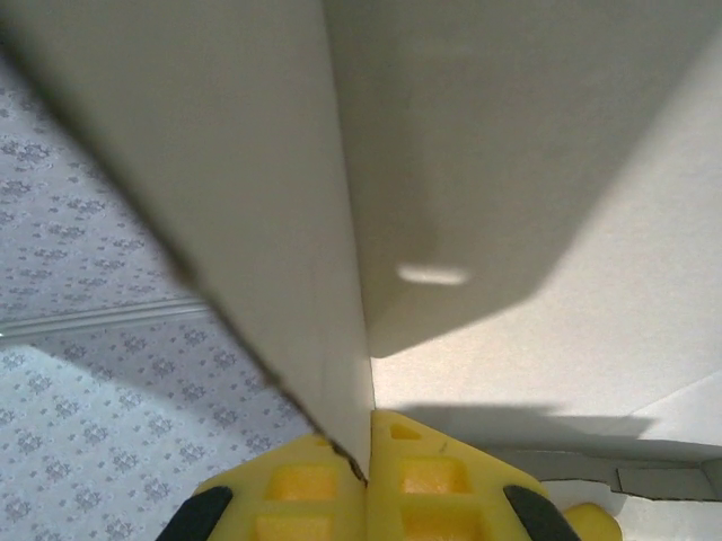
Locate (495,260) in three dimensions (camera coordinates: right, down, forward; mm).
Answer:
(35, -3, 117)

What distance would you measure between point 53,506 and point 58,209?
0.58m

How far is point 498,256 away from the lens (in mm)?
116

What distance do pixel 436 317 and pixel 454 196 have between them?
4.1 centimetres

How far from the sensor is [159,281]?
85.5cm

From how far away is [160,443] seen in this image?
2.799 ft

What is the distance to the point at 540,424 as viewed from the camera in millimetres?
172

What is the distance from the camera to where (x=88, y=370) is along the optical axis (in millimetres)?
920

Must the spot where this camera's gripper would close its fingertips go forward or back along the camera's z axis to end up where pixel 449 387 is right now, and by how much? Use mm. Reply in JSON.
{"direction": "forward", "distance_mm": 60}

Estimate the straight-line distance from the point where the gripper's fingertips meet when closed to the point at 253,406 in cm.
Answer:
84.6

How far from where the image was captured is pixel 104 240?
70.1 cm

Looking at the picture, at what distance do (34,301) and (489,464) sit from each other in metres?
1.04

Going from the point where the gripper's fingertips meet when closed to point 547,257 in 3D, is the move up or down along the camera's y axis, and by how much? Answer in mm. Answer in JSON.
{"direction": "up", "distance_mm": 39}

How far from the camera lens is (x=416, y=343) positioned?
13.7 cm

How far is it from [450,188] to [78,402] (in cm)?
103.5

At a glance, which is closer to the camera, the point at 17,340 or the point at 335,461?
the point at 335,461

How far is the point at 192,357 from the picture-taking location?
3.026 ft

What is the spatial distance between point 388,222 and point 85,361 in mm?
1036

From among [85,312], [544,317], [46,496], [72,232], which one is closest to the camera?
[544,317]

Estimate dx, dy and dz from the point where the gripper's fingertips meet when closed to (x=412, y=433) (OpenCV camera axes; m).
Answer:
(0.008, -0.006, -0.012)

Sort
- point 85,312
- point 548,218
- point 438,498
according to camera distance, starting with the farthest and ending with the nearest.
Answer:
point 85,312
point 548,218
point 438,498

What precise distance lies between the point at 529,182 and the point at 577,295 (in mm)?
44

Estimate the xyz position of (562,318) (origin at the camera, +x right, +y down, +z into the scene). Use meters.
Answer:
(0.060, 0.014, 0.133)

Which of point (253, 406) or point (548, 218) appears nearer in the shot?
point (548, 218)

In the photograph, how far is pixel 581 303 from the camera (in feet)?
0.42

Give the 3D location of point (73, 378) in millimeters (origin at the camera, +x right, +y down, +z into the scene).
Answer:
(-605, 225, 915)
